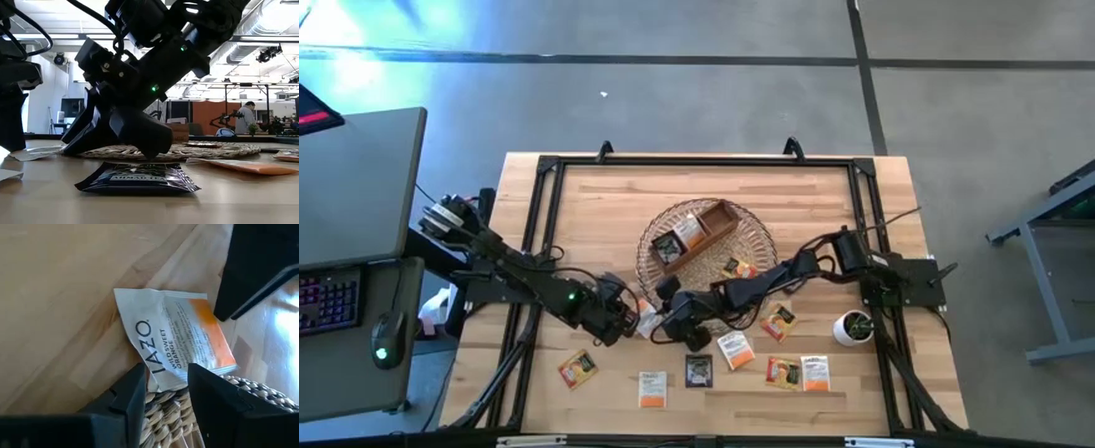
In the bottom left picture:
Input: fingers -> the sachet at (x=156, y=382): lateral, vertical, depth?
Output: 8 millimeters left / 3 millimeters down / 6 millimeters back.
